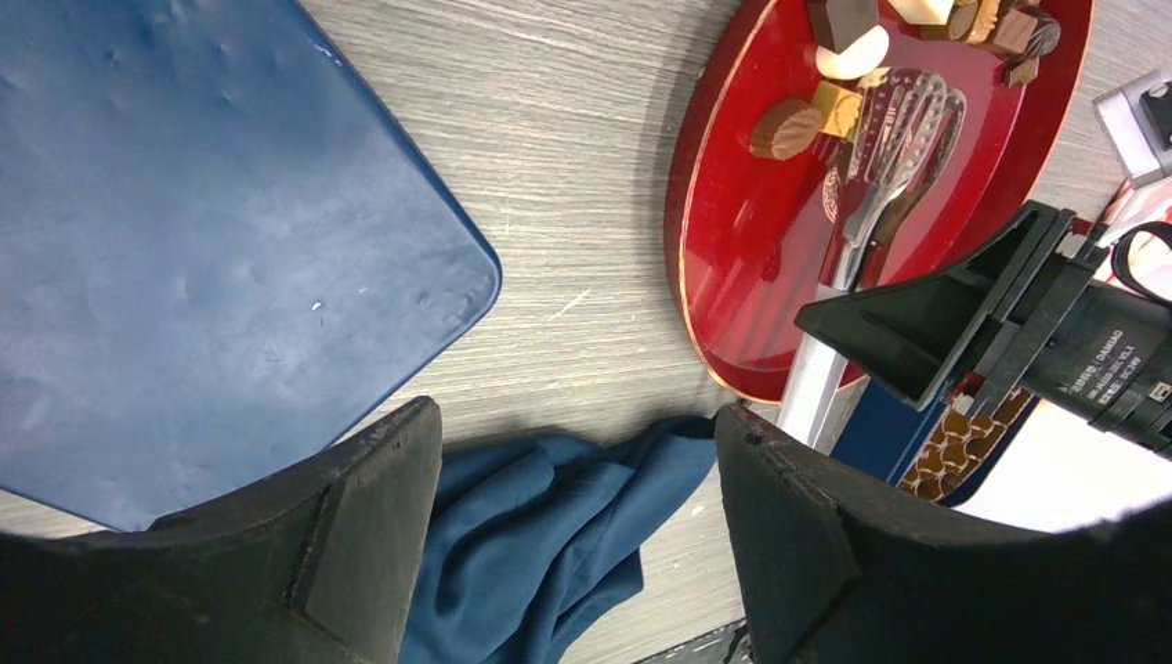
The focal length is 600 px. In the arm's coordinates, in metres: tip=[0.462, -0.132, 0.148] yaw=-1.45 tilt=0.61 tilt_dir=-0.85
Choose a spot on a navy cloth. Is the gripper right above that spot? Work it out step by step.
Navy cloth: at (550, 501)
Spot straight below the gripper: (431, 248)
Offset right in the image: about 0.040 m
Offset up in the image: about -0.148 m
Image right, in the arm's axes = (cos(yaw), sin(yaw)) = (cos(-1.45), sin(-1.45)) = (0.121, -0.993)
Image up, in the arm's axes = (-sin(yaw), cos(yaw)) = (0.993, 0.121)
Move = offset right * image right + offset up * image up = 0.040 * (0.121, -0.993) + (-0.148) * (0.993, 0.121) = (-0.142, -0.058) m
New position = tip + move = (0.462, -0.132) + (-0.142, -0.058) = (0.320, -0.190) m
Distance to move = sqrt((-0.142)^2 + (-0.058)^2) = 0.153 m
Lined up (within 0.02 m)? 0.153 >= 0.02, so no
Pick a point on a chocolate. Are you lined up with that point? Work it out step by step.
Chocolate: at (787, 130)
Spot straight below the gripper: (431, 248)
Offset right in the image: about 0.175 m
Offset up in the image: about 0.029 m
Image right, in the arm's axes = (cos(yaw), sin(yaw)) = (cos(-1.45), sin(-1.45)) = (0.121, -0.993)
Image up, in the arm's axes = (-sin(yaw), cos(yaw)) = (0.993, 0.121)
Move = offset right * image right + offset up * image up = 0.175 * (0.121, -0.993) + 0.029 * (0.993, 0.121) = (0.050, -0.170) m
New position = tip + move = (0.462, -0.132) + (0.050, -0.170) = (0.512, -0.302) m
Distance to move = sqrt(0.050^2 + (-0.170)^2) = 0.177 m
Lined up (within 0.02 m)? 0.177 >= 0.02, so no
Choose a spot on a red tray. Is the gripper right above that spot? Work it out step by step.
Red tray: at (747, 234)
Spot straight below the gripper: (431, 248)
Offset right in the image: about 0.176 m
Offset up in the image: about -0.029 m, after correcting for the viewing angle (in raw pixels, the point is above the landing spot)
Image right, in the arm's axes = (cos(yaw), sin(yaw)) = (cos(-1.45), sin(-1.45)) = (0.121, -0.993)
Image up, in the arm's axes = (-sin(yaw), cos(yaw)) = (0.993, 0.121)
Move = offset right * image right + offset up * image up = 0.176 * (0.121, -0.993) + (-0.029) * (0.993, 0.121) = (-0.008, -0.178) m
New position = tip + move = (0.462, -0.132) + (-0.008, -0.178) = (0.454, -0.310) m
Distance to move = sqrt((-0.008)^2 + (-0.178)^2) = 0.178 m
Lined up (within 0.02 m)? 0.178 >= 0.02, so no
